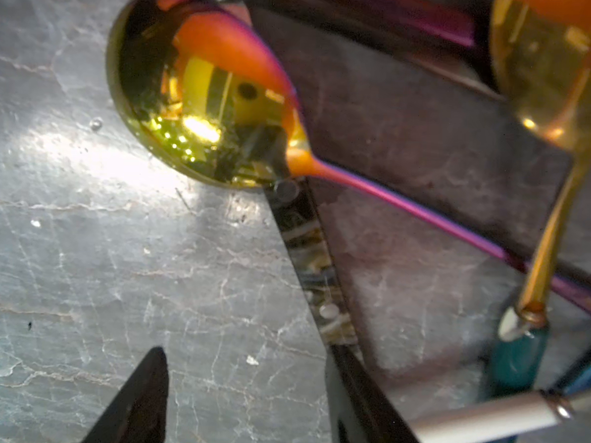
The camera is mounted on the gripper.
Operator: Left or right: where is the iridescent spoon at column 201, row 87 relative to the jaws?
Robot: left
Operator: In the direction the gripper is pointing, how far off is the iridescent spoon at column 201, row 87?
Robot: 1.5 cm
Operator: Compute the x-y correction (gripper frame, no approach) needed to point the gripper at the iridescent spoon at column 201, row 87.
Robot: left 1.1 cm and up 7.1 cm
